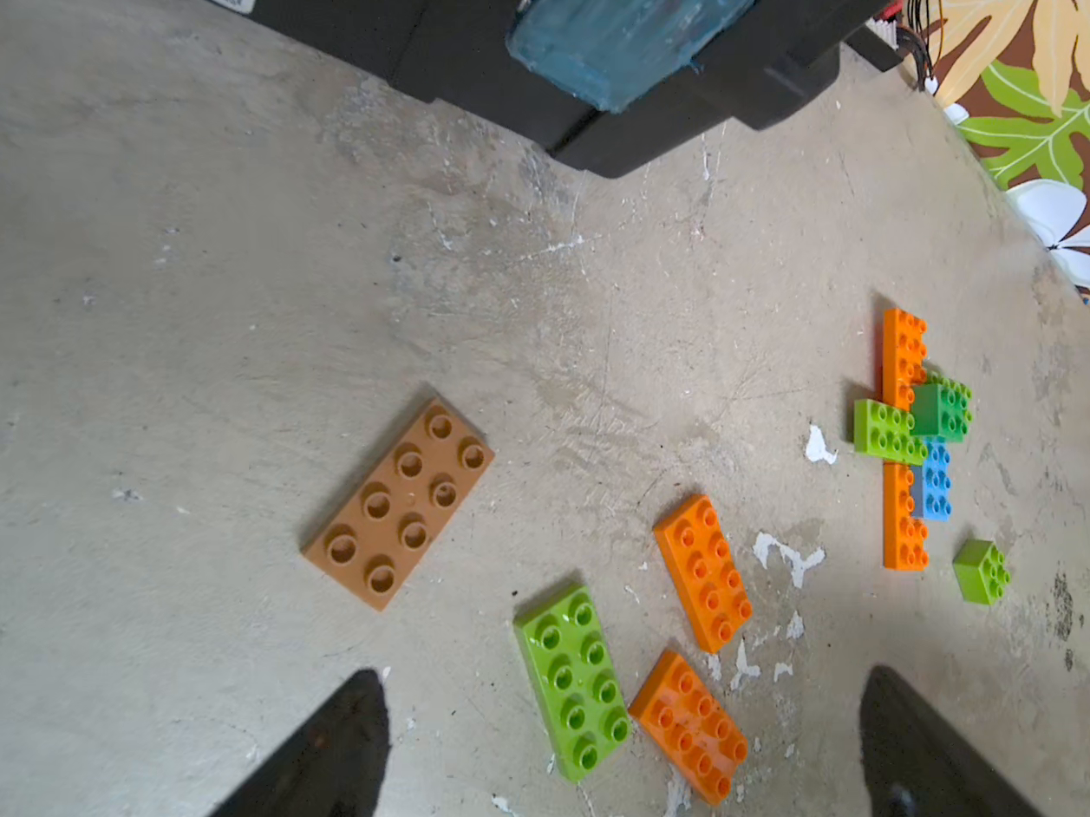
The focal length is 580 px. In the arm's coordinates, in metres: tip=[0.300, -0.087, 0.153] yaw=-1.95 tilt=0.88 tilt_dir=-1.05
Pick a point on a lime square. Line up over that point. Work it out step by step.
Lime square: pixel (982, 570)
Spot straight below the gripper: (399, 593)
Error right in the picture ≈ 0.408 m
Error up in the picture ≈ -0.024 m (measured parallel to the ground, though from here the point appears above the landing spot)
Picture right, in the arm's axes = (cos(yaw), sin(yaw)) = (cos(-1.95), sin(-1.95)) = (-0.370, -0.929)
Picture up, in the arm's axes = (-sin(yaw), cos(yaw)) = (0.929, -0.370)
Move = error right × picture right + error up × picture up = 0.408 × (-0.370, -0.929) + (-0.024) × (0.929, -0.370) = (-0.173, -0.370) m
Target = tip + move = (0.300, -0.087) + (-0.173, -0.370) = (0.127, -0.457) m
Length of the move = √((-0.173)² + (-0.370)²) = 0.408 m
Lined up to begin with (within 0.02 m)? 0.408 ≥ 0.02, so no
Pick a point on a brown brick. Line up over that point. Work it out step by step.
Brown brick: pixel (401, 505)
Spot straight below the gripper: (399, 593)
Error right in the picture ≈ -0.001 m
Error up in the picture ≈ 0.027 m
Picture right, in the arm's axes = (cos(yaw), sin(yaw)) = (cos(-1.95), sin(-1.95)) = (-0.370, -0.929)
Picture up, in the arm's axes = (-sin(yaw), cos(yaw)) = (0.929, -0.370)
Move = error right × picture right + error up × picture up = -0.001 × (-0.370, -0.929) + 0.027 × (0.929, -0.370) = (0.025, -0.009) m
Target = tip + move = (0.300, -0.087) + (0.025, -0.009) = (0.325, -0.096) m
Length of the move = √(0.025² + (-0.009)²) = 0.027 m
Lined up to begin with (within 0.02 m)? 0.027 ≥ 0.02, so no
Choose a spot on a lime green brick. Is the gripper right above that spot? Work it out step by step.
Lime green brick: pixel (574, 683)
Spot straight below the gripper: (399, 593)
Error right in the picture ≈ 0.069 m
Error up in the picture ≈ -0.039 m
Picture right, in the arm's axes = (cos(yaw), sin(yaw)) = (cos(-1.95), sin(-1.95)) = (-0.370, -0.929)
Picture up, in the arm's axes = (-sin(yaw), cos(yaw)) = (0.929, -0.370)
Move = error right × picture right + error up × picture up = 0.069 × (-0.370, -0.929) + (-0.039) × (0.929, -0.370) = (-0.062, -0.050) m
Target = tip + move = (0.300, -0.087) + (-0.062, -0.050) = (0.238, -0.137) m
Length of the move = √((-0.062)² + (-0.050)²) = 0.080 m
Lined up (within 0.02 m)? 0.080 ≥ 0.02, so no
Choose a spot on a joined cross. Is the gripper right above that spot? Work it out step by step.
Joined cross: pixel (908, 440)
Spot straight below the gripper: (399, 593)
Error right in the picture ≈ 0.307 m
Error up in the picture ≈ 0.060 m
Picture right, in the arm's axes = (cos(yaw), sin(yaw)) = (cos(-1.95), sin(-1.95)) = (-0.370, -0.929)
Picture up, in the arm's axes = (-sin(yaw), cos(yaw)) = (0.929, -0.370)
Move = error right × picture right + error up × picture up = 0.307 × (-0.370, -0.929) + 0.060 × (0.929, -0.370) = (-0.058, -0.307) m
Target = tip + move = (0.300, -0.087) + (-0.058, -0.307) = (0.242, -0.394) m
Length of the move = √((-0.058)² + (-0.307)²) = 0.312 m
Lined up (within 0.02 m)? 0.312 ≥ 0.02, so no
